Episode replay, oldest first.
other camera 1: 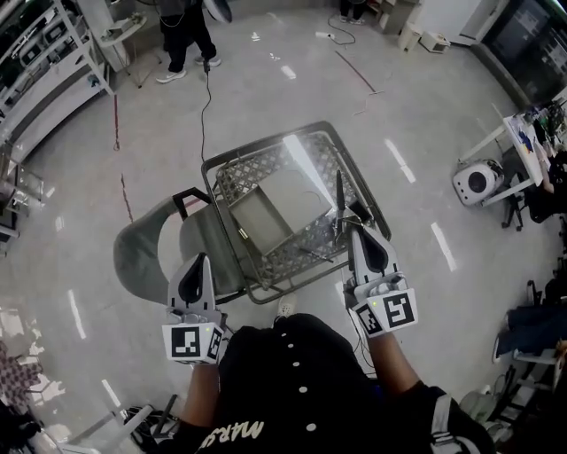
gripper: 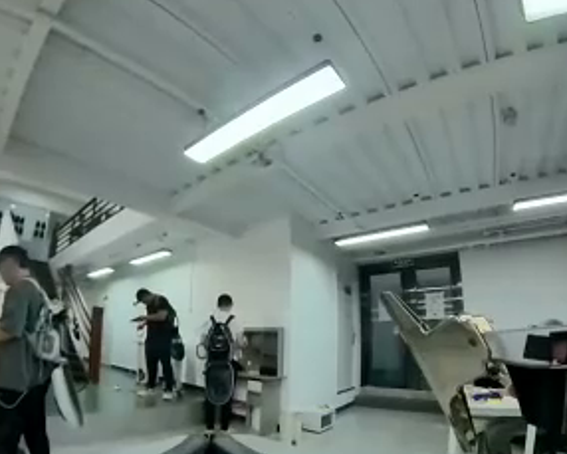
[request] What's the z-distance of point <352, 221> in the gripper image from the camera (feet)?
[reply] 14.3 ft
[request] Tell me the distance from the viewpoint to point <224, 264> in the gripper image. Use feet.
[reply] 14.6 ft
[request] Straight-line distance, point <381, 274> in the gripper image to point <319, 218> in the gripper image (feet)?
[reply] 6.8 ft
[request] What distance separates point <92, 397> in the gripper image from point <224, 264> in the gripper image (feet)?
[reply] 8.7 ft
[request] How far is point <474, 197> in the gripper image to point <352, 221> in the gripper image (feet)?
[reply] 5.3 ft
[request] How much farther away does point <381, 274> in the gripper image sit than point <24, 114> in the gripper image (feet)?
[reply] 12.6 ft
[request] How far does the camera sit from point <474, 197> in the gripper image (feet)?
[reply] 11.9 ft
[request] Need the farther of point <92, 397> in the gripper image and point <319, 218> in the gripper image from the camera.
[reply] point <319, 218> in the gripper image
